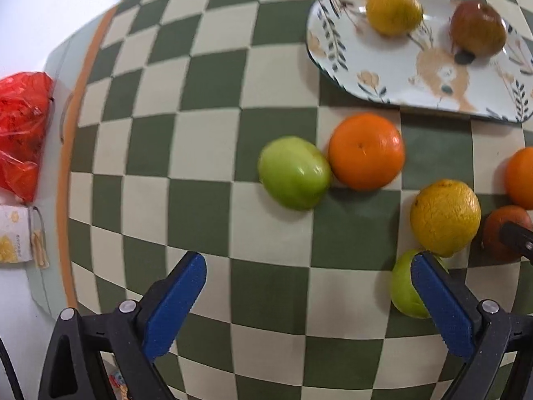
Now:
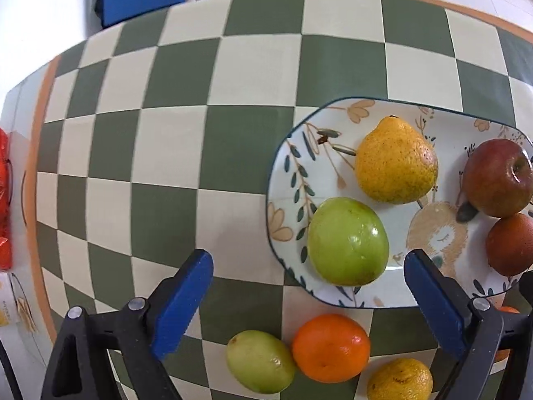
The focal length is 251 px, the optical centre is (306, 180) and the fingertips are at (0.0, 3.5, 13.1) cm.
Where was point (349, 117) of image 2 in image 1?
out of view
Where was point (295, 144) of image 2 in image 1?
[324, 5]
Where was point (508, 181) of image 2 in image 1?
[479, 18]
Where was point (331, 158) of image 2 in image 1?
[349, 16]
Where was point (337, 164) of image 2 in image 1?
[354, 20]
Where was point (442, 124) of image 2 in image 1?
[427, 1]
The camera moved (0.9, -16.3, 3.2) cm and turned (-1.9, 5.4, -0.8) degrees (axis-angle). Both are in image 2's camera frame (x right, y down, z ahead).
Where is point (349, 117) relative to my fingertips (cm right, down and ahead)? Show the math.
Same point in image 1: out of view, so can't triangulate
Estimated depth ≈ 18.2 cm
Right of the camera ≈ 3.2 cm
Down from the camera ≈ -4.7 cm
Offset = (right, down, depth) - fingertips = (3.2, -4.7, 18.2) - (0.0, 3.5, 13.1) = (3.2, -8.2, 5.1) cm
Would closing now pinch that exact spot? no
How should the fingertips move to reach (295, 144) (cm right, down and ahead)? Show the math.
Same point in image 1: (324, 5)
Lens distortion: too large to triangulate
Estimated depth ≈ 17.7 cm
Right of the camera = (x - centre x) * depth / focal length = (295 - 306) * 17.7 / 251 = -0.8 cm
Down from the camera = (y - centre y) * depth / focal length = (144 - 180) * 17.7 / 251 = -2.5 cm
Offset = (right, down, depth) - fingertips = (-0.8, -2.5, 17.7) - (0.0, 3.5, 13.1) = (-0.8, -6.0, 4.6) cm
Would closing now pinch that exact spot? no
